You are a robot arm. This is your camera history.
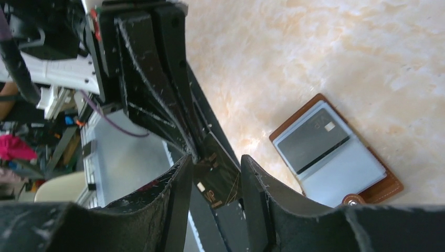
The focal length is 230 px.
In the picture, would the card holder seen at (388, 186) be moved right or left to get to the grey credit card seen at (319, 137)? Left
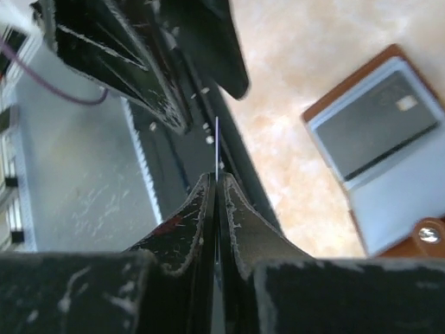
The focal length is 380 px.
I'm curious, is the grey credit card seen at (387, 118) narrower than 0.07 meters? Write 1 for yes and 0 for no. 1
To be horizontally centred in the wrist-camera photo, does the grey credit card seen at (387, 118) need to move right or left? Left
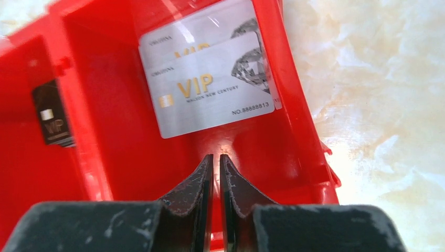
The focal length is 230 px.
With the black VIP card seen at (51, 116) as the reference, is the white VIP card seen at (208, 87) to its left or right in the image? Right
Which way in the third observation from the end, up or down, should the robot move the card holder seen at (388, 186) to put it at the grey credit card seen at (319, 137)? Up
